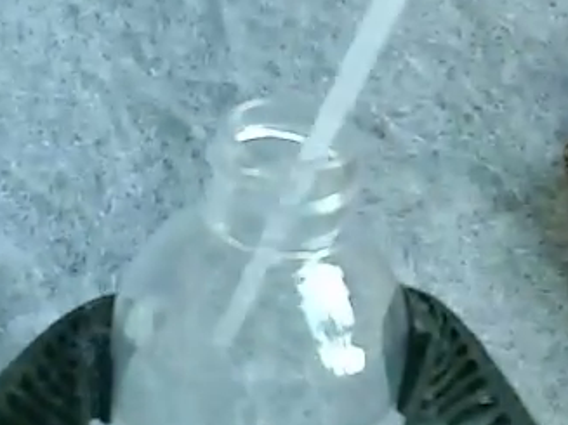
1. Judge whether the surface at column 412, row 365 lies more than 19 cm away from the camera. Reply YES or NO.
NO
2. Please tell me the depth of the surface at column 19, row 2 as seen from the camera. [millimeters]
221 mm
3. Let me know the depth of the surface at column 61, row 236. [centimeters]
20.2 cm
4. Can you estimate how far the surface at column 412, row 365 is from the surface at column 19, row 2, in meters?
0.165 m
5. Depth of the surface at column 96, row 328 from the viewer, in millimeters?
114 mm
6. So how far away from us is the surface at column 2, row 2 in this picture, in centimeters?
22.0 cm
